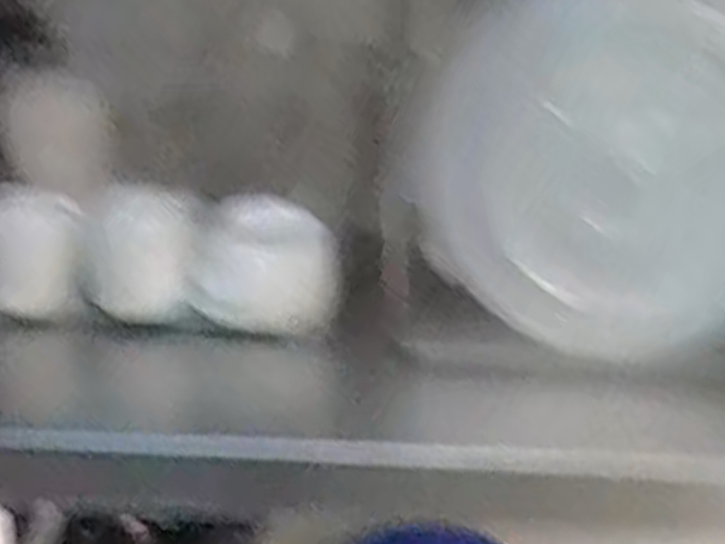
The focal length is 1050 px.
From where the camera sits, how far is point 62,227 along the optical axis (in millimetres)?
445

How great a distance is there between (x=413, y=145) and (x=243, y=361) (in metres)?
0.123

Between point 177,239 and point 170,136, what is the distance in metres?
0.117

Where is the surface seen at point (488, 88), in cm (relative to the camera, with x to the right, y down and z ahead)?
(4.6, -6.7, 37.9)

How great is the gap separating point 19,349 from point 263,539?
0.863ft

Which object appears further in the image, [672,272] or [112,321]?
[112,321]

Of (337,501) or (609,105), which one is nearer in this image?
(609,105)

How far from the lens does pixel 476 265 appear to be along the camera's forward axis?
0.392 m

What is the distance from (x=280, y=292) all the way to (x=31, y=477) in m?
0.248

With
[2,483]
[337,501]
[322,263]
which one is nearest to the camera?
[322,263]

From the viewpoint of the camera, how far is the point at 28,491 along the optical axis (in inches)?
23.94

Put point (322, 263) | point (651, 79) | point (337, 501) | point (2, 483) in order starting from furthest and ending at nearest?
point (337, 501)
point (2, 483)
point (322, 263)
point (651, 79)

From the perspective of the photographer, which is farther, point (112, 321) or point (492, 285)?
point (112, 321)

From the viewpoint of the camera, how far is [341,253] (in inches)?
17.43

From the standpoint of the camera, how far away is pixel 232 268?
1.476ft

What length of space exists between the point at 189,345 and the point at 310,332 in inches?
2.06

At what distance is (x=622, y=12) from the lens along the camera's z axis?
368 mm

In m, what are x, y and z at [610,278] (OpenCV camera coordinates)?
(0.093, 0.003, 0.391)

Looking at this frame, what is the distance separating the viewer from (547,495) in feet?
2.281

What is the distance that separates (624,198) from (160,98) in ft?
0.851

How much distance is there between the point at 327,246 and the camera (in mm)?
446

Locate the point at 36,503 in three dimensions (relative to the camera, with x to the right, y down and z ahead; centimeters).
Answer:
(-18.7, 13.3, 61.0)

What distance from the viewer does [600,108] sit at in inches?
14.85
